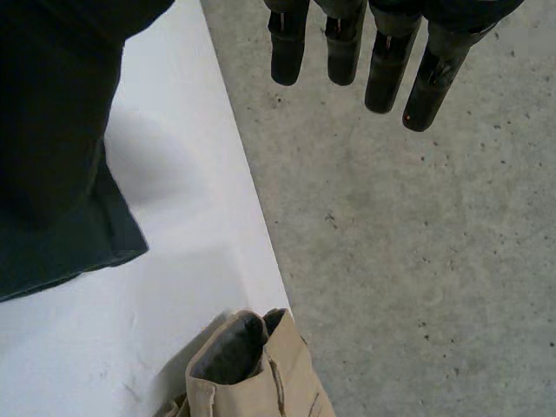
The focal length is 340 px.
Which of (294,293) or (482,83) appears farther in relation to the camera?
(294,293)

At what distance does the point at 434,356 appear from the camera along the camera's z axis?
0.560 metres

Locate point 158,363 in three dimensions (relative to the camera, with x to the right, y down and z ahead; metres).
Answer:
(-0.077, 0.104, 0.224)

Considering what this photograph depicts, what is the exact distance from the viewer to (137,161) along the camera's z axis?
0.851 ft

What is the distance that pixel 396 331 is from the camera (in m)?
0.565

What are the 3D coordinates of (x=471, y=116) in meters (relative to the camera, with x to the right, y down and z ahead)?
(0.281, -0.127, 0.487)

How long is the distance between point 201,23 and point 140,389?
1.596 ft

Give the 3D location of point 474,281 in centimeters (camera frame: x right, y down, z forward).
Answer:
(31.0, 11.8, 52.7)

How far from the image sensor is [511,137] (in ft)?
1.580

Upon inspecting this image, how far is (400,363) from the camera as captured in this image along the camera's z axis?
57.4cm

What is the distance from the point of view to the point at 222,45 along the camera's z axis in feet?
1.765

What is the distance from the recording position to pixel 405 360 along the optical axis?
57.1cm

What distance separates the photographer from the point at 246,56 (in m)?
0.534

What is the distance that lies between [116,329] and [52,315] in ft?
0.141

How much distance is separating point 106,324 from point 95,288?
0.021 m

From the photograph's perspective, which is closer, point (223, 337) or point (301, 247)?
point (223, 337)

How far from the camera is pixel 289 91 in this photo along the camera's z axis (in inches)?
20.90

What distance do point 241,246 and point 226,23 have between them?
1.152ft

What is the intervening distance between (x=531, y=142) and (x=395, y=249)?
0.241 meters

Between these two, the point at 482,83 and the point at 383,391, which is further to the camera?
the point at 383,391

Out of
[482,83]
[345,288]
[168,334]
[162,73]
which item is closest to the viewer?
[168,334]

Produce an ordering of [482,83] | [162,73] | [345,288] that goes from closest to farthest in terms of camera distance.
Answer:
1. [162,73]
2. [482,83]
3. [345,288]

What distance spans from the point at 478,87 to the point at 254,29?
1.110ft
